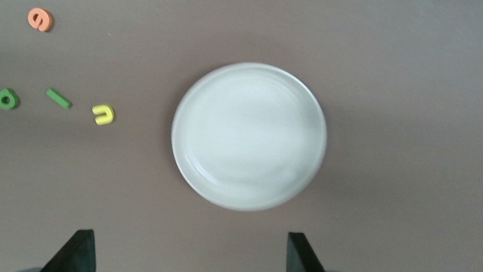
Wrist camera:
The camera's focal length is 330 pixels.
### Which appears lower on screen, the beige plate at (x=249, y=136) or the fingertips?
The fingertips.

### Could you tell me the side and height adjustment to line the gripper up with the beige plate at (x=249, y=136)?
Right: 2.3 in and up: 0.2 in.

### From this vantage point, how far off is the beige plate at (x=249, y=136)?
Around 17.3 in.

